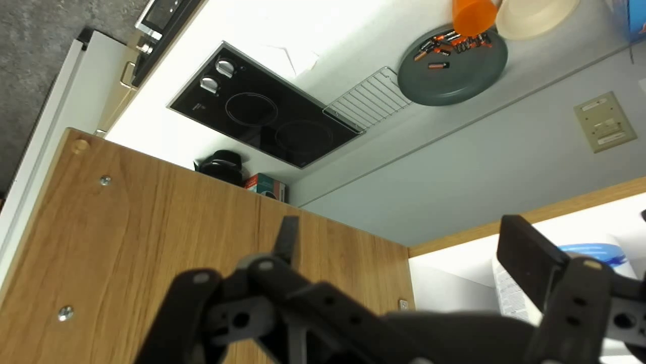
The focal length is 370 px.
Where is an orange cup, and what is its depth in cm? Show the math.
Pixel: (481, 20)
Endpoints: (453, 18), (495, 18)
Apparent size = 495 - 453 = 42 px
Physical size ≈ 8.3 cm
Depth = focal length * physical size / apparent size = 370 * 8.3 / 42 = 73.1 cm
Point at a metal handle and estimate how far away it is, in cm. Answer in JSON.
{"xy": [124, 84], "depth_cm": 116.5}
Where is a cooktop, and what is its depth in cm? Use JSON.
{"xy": [236, 97], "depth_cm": 102.6}
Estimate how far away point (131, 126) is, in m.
1.131
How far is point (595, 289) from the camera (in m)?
0.098
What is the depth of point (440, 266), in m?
0.571
